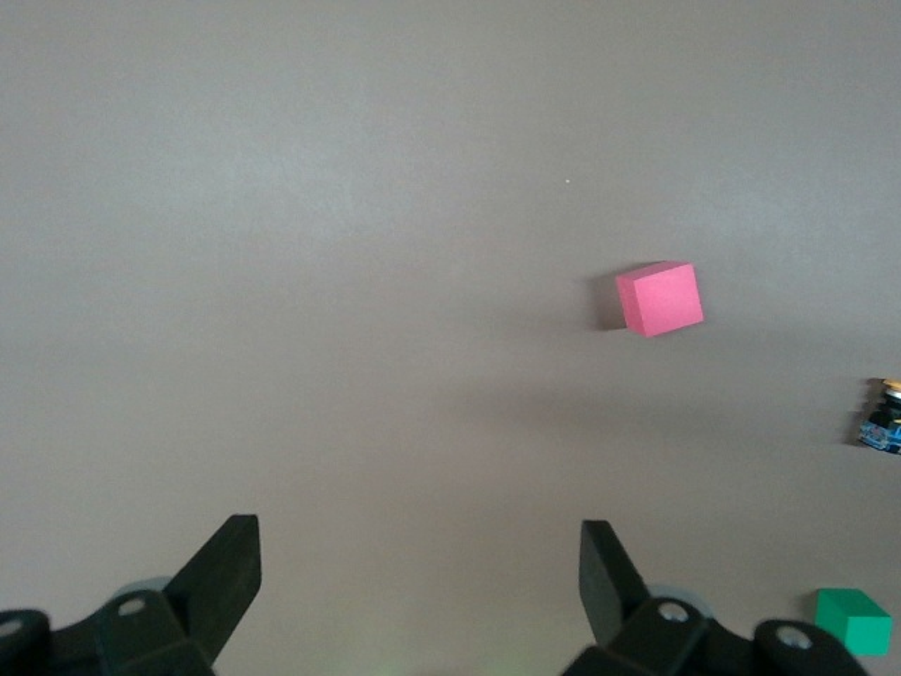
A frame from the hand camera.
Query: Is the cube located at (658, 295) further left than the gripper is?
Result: No
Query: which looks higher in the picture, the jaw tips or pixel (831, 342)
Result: In the picture, pixel (831, 342) appears higher than the jaw tips.
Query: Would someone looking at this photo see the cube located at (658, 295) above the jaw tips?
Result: Yes.
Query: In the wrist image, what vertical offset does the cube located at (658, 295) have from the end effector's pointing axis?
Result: Should be 7.7 cm up.
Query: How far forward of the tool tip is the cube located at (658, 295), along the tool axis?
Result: Roughly 37.5 cm ahead of the tips.
